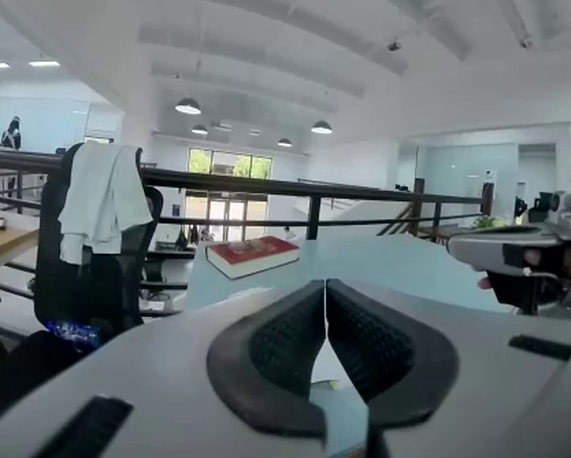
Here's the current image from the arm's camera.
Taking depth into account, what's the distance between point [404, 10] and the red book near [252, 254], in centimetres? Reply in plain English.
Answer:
Point [404, 10] and the red book near [252, 254] are 343 centimetres apart.
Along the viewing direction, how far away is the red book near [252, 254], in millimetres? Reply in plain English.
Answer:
From where the picture was taken, the red book near [252, 254] is about 660 millimetres away.
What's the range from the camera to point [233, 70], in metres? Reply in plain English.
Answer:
Point [233, 70] sits 4.02 metres from the camera.
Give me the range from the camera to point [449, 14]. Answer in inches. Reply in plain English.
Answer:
Point [449, 14] is at a depth of 51 inches.
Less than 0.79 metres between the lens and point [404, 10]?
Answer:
No.
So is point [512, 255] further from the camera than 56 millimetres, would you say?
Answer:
Yes.
